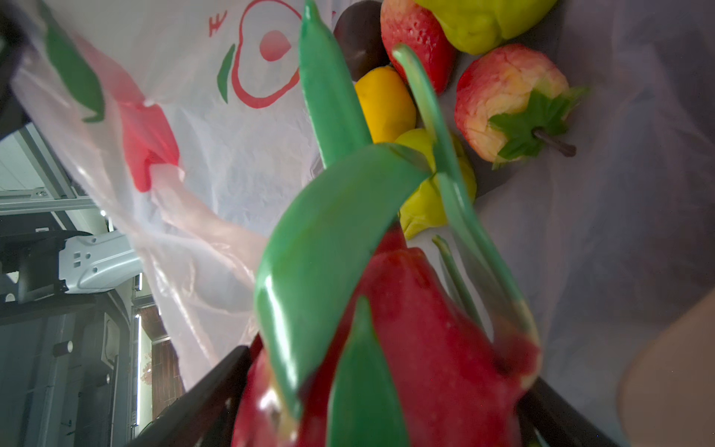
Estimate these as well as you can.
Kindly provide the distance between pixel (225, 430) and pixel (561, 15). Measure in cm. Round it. Approximately 22 centimeters.
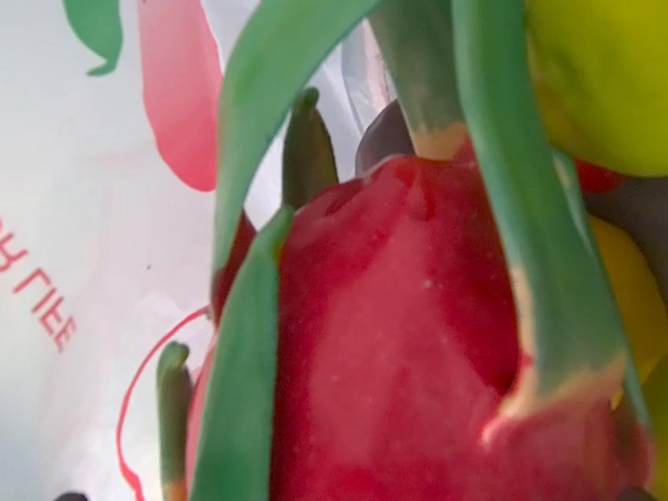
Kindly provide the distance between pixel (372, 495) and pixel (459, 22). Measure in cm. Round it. Approximately 6 centimeters.
